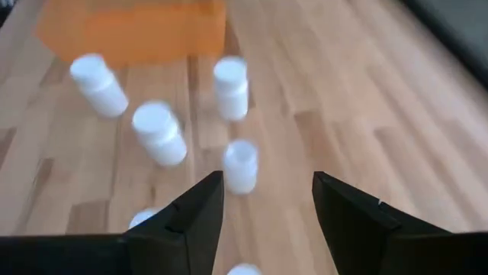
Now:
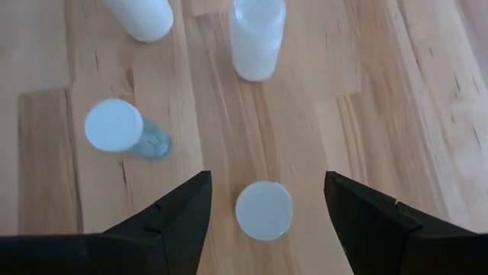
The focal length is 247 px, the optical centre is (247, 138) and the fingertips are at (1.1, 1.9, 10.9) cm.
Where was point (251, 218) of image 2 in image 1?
out of view
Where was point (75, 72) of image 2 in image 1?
[115, 189]
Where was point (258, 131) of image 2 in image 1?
[243, 231]
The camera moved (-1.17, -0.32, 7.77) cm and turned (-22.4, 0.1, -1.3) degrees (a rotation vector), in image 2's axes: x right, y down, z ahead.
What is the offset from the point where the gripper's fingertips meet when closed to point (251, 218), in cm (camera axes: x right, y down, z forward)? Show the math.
Same point in image 1: out of view, so can't triangulate
Depth by eye ≈ 11.1 cm
Right of the camera = (x − centre x) × depth ÷ focal length = (251 − 247) × 11.1 ÷ 247 = 0.2 cm
Down from the camera = (y − centre y) × depth ÷ focal length = (218 − 138) × 11.1 ÷ 247 = 3.6 cm
From the fingertips = (right, down, depth) − fingertips = (0.2, 3.6, 11.1) − (1.1, 1.9, 10.9) = (-0.9, 1.7, 0.2) cm
If I closed now, would that point be between the fingertips? maybe
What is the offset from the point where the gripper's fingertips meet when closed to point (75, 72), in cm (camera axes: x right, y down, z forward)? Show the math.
Same point in image 1: (115, 189)
Lens distortion: small
With the camera's turn undone = (115, 189) rotated by (22.4, -0.1, 1.3) degrees = (115, 88)
Shift in x = 115 − 75 = 40 px
Pixels from centre = 115 − 247 = -132 px
Depth = (focal length × move right − pixels from centre × move ahead) ÷ shift = (247 × (-1.17) − (-132) × 7.77) ÷ 40 = (-288.99 − (-1025.64)) ÷ 40 = 736.65 ÷ 40 = 18.4 cm
Right of the camera = (x − centre x) × depth ÷ focal length = (75 − 247) × 18.4 ÷ 247 = -12.8 cm
Down from the camera = (y − centre y) × depth ÷ focal length = (72 − 138) × 18.4 ÷ 247 = -4.9 cm
From the fingertips = (right, down, depth) − fingertips = (-12.8, -4.9, 18.4) − (1.1, 1.9, 10.9) = (-13.9, -6.8, 7.5) cm
If I closed now, would that point be between the fingertips? no
